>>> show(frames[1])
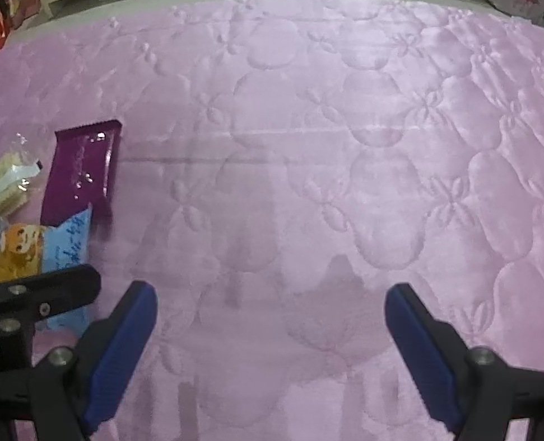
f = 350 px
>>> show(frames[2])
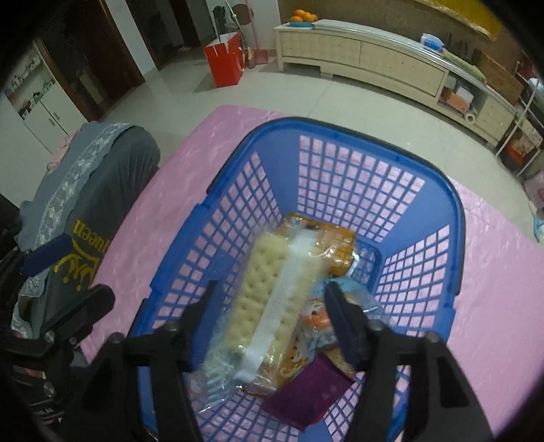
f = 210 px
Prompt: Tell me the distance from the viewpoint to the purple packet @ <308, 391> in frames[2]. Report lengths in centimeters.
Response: About 13.5 centimeters

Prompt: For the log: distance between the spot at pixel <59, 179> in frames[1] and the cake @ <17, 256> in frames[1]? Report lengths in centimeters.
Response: About 6.3 centimeters

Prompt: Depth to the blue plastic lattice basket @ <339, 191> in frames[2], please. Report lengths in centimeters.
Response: About 19.2 centimeters

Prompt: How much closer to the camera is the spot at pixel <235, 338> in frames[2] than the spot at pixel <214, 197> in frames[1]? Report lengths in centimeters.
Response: 7.1 centimeters

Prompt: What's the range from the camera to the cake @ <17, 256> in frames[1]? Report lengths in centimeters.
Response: About 14.2 centimeters

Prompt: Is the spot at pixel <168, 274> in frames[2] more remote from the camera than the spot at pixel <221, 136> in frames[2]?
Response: No

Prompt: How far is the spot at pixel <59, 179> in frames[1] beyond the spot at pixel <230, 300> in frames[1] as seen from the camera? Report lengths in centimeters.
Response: About 3.2 centimeters

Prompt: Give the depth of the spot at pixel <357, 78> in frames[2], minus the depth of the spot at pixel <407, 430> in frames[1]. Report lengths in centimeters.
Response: 88.1 centimeters

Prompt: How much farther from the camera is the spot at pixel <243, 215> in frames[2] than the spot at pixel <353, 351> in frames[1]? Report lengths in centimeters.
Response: 3.8 centimeters

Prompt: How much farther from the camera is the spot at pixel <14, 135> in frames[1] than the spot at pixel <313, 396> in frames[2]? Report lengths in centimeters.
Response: 8.5 centimeters

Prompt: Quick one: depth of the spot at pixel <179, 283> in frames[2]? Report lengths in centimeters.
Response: About 14.2 centimeters

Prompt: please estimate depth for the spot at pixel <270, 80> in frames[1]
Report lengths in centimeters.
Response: About 21.9 centimeters

